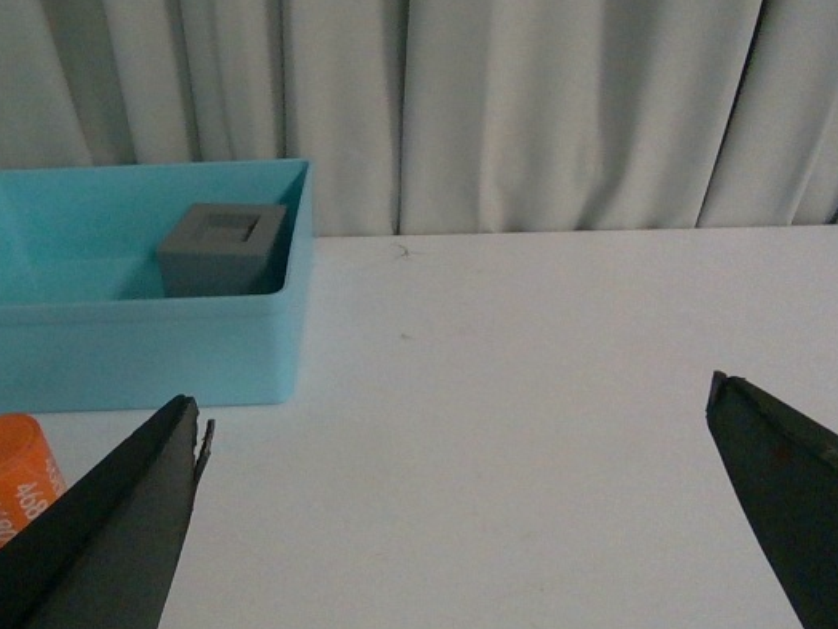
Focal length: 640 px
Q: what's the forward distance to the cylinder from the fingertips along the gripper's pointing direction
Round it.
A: 0.15 metres.
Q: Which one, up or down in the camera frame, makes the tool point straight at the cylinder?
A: Down, in its own frame.
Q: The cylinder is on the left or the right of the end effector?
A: Hmm, left.
